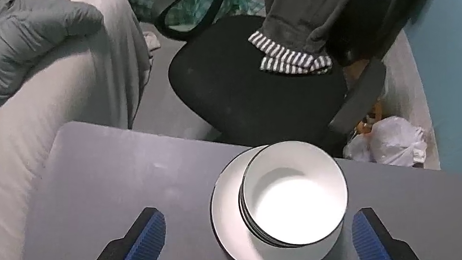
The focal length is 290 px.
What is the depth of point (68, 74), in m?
0.734
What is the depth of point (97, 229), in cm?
34.5
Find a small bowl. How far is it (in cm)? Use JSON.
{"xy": [294, 188], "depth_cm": 29.5}
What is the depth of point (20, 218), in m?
0.540
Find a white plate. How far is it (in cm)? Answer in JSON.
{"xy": [262, 258], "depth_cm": 31.6}
